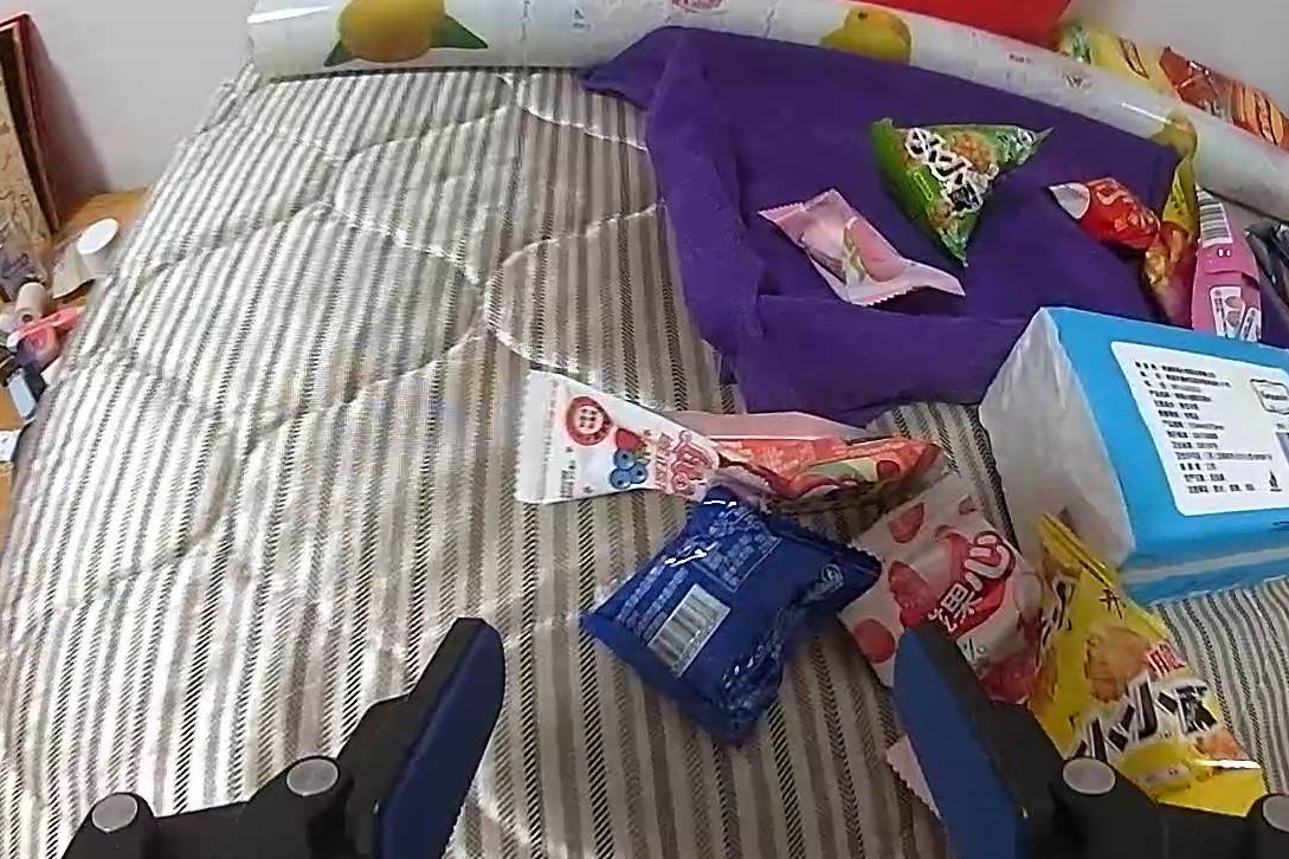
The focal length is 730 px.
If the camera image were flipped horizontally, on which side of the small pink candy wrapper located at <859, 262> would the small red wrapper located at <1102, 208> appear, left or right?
Left
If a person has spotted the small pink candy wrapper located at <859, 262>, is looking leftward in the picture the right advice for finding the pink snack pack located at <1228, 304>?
No
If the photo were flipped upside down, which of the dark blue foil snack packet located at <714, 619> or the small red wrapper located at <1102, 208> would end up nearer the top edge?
The dark blue foil snack packet
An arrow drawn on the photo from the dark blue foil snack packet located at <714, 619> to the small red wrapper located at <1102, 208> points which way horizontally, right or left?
Right
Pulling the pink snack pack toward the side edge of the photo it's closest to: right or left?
Right
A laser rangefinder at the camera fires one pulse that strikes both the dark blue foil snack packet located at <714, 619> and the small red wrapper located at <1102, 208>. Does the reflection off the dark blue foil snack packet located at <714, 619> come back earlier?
Yes
